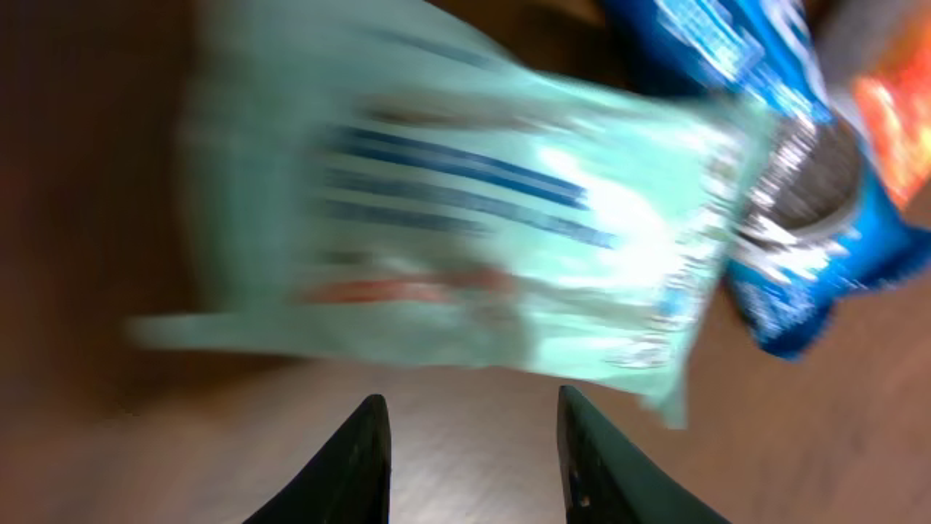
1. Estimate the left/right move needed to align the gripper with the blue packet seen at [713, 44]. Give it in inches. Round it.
right: 2
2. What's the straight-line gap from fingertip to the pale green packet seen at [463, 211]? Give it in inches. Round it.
2
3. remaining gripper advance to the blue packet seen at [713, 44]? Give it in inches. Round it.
2
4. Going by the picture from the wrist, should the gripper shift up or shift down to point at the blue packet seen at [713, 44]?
up
